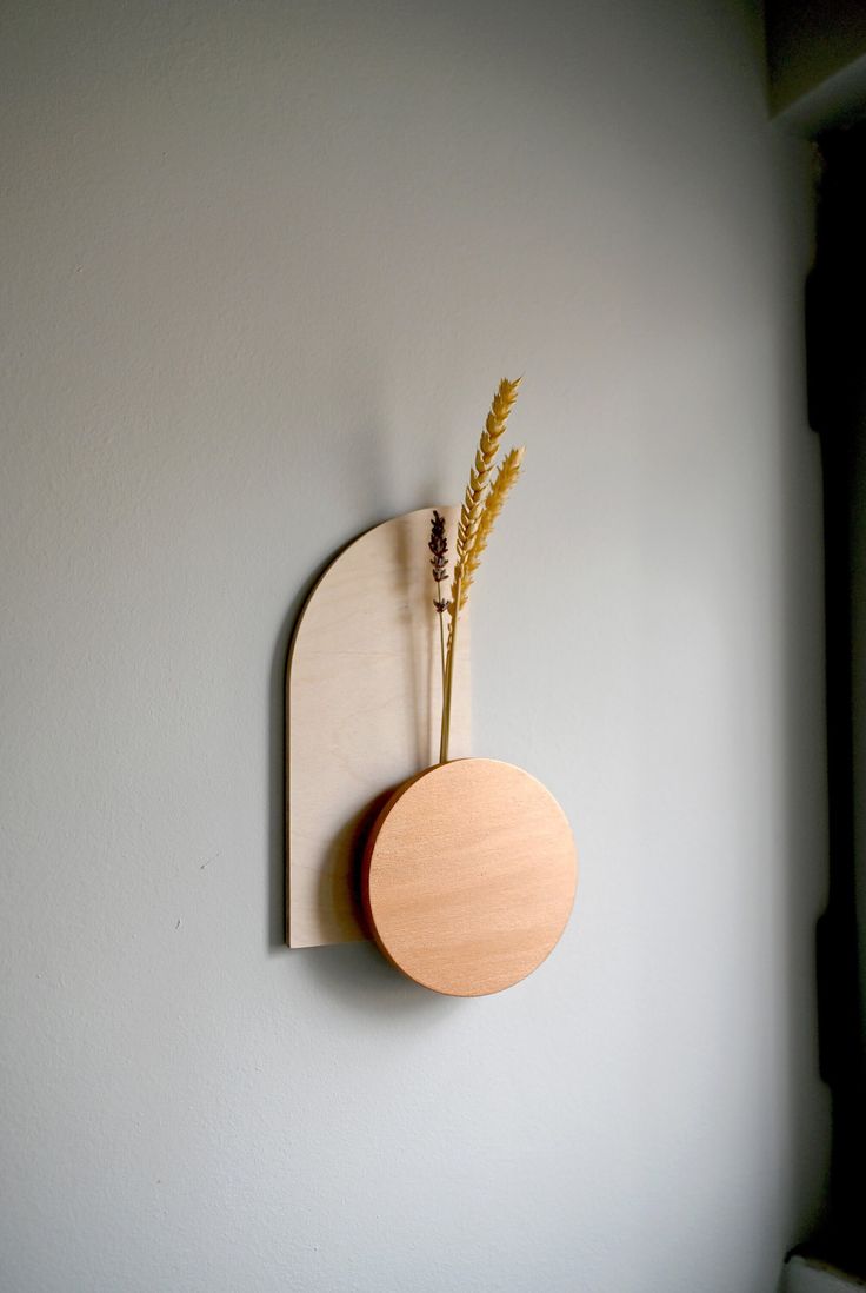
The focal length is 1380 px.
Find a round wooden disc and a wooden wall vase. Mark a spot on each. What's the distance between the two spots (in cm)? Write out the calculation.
Round wooden disc: at (468, 875), depth: about 63.0 cm
Wooden wall vase: at (359, 716), depth: about 62.5 cm
Offset in the image plane: about 8.8 cm
Depth offset = 63.0 - 62.5 = 0.5 cm
Total distance = sqrt(offset in the image plane^2 + depth offset^2) = sqrt(8.8^2 + 0.5^2) = 8.8 cm
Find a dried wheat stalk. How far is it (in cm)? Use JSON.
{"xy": [478, 528], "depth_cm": 63.2}
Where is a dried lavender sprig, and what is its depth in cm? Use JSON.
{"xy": [440, 575], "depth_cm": 63.6}
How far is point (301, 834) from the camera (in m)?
0.610
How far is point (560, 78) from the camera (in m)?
0.706
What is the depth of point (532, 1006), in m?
0.673
